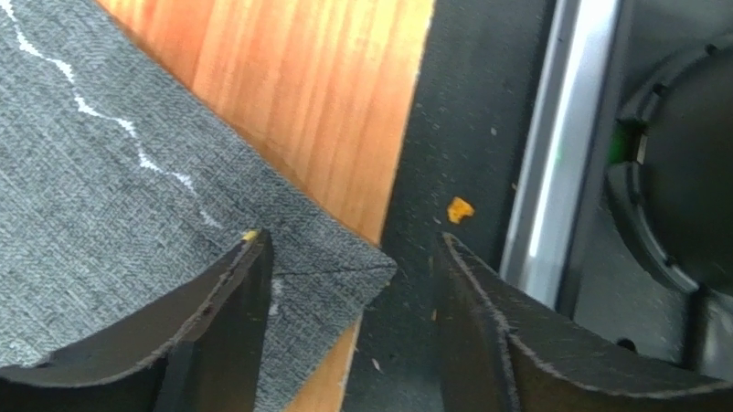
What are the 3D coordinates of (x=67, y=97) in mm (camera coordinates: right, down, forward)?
(-78, -28, 151)

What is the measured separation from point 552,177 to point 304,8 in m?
0.079

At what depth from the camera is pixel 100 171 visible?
15.2cm

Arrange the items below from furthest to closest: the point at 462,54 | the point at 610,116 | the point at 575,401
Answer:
the point at 462,54
the point at 610,116
the point at 575,401

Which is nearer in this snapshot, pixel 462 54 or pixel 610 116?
pixel 610 116

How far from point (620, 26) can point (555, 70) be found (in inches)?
0.81

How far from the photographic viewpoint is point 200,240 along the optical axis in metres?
0.153

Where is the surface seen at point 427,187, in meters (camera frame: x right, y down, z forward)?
(0.017, -0.005, 0.170)

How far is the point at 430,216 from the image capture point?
169 millimetres

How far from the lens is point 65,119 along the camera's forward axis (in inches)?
5.95

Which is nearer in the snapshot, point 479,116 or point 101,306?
point 101,306

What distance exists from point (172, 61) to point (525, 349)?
0.386 feet

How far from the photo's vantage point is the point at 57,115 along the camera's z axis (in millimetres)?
151

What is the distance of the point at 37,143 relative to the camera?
151 mm

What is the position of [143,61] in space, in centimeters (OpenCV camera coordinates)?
(-5.9, -3.8, 15.2)

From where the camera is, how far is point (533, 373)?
0.229 feet

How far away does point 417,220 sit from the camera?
16.8 cm

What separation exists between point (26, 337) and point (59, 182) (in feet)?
0.132

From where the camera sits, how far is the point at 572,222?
0.154m

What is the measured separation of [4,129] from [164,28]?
1.92 inches

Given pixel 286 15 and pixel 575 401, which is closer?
pixel 575 401

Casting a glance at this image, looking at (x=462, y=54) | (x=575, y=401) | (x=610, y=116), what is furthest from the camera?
(x=462, y=54)
